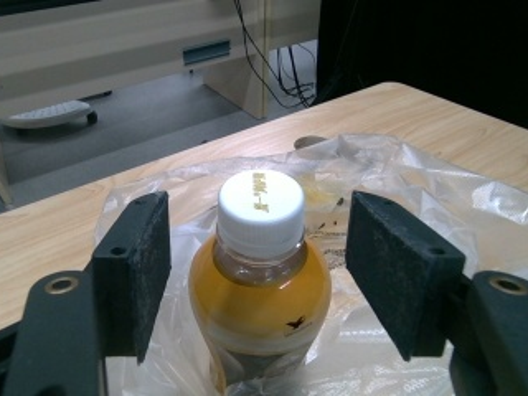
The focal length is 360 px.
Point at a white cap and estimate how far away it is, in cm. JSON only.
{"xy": [261, 193], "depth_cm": 12.3}
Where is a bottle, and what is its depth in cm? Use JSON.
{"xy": [258, 284], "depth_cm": 12.7}
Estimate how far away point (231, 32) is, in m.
1.451
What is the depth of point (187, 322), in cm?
18.9
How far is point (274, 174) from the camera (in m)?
0.132
